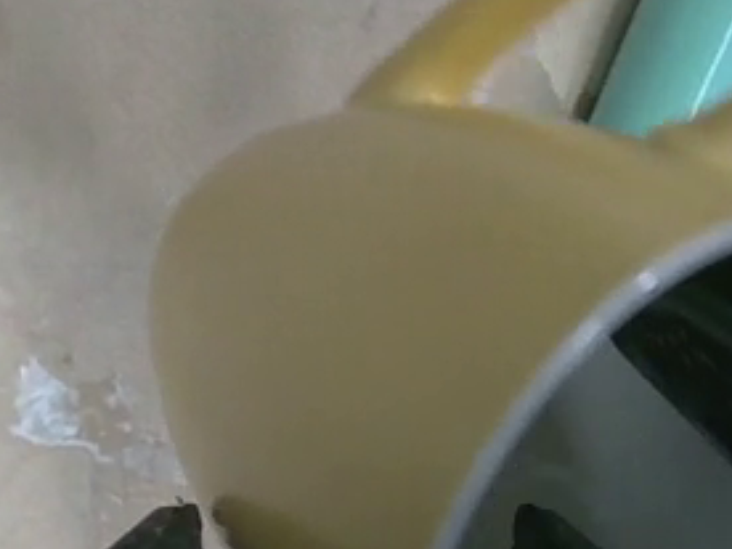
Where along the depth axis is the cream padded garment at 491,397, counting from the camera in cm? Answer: not in frame
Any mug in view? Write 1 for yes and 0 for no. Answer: 1
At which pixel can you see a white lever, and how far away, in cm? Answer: white lever not visible
